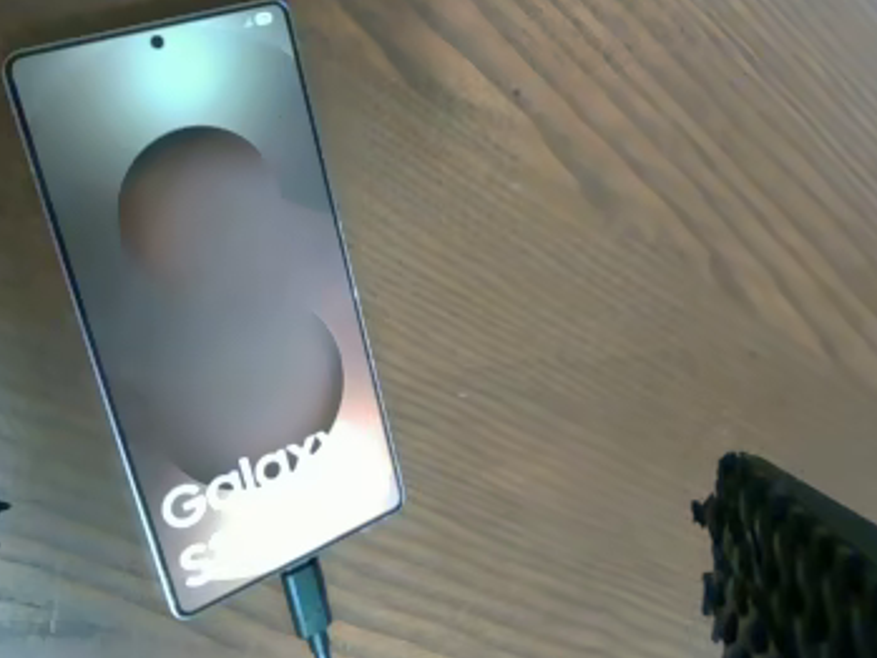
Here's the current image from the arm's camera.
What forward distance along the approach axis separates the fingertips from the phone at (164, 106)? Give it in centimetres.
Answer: Approximately 13.3 cm
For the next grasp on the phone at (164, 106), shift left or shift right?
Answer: Left
